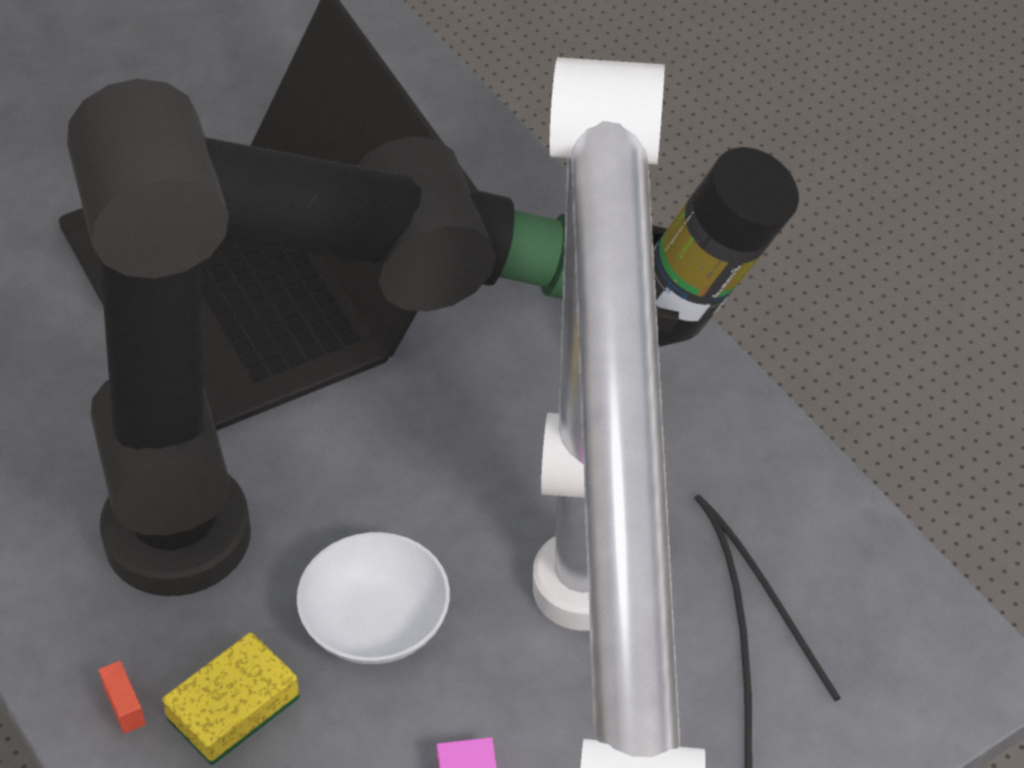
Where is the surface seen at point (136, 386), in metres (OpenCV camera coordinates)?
(-0.297, 0.002, 1.675)

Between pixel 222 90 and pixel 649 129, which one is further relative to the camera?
pixel 222 90

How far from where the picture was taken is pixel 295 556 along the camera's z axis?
1881 mm

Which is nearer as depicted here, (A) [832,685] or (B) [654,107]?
(B) [654,107]

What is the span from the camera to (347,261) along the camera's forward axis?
2.059 m

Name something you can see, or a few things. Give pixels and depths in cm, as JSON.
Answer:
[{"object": "block", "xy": [122, 697], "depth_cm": 175.6}, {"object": "sponge", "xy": [231, 698], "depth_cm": 175.0}]

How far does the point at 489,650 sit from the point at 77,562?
377 mm

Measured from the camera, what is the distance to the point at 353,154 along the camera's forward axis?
2.052 metres

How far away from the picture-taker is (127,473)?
1.728 m

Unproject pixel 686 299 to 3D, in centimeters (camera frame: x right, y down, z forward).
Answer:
(14.7, -7.1, 178.6)

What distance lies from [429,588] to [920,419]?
1121mm

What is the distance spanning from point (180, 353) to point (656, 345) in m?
0.459

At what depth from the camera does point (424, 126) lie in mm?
1968

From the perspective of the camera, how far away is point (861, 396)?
2.796 m

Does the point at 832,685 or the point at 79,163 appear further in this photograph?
the point at 832,685

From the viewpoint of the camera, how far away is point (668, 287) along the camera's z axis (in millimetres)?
1786

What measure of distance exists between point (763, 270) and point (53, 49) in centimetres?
108.0

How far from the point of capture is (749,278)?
292.8 cm
